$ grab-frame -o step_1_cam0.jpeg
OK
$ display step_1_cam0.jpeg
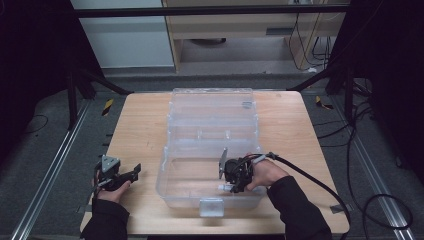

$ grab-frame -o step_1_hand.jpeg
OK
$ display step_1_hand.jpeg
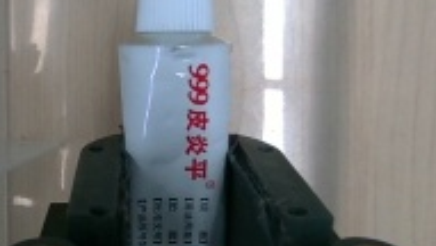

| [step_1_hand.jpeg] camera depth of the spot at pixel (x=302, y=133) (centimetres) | 14.9 |
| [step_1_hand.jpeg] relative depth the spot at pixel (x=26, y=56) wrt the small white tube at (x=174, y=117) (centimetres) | 4.6 |
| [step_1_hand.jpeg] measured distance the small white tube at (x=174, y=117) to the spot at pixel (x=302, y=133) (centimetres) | 6.5 |
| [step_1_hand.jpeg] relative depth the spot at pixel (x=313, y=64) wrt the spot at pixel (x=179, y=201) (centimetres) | 5.5 |
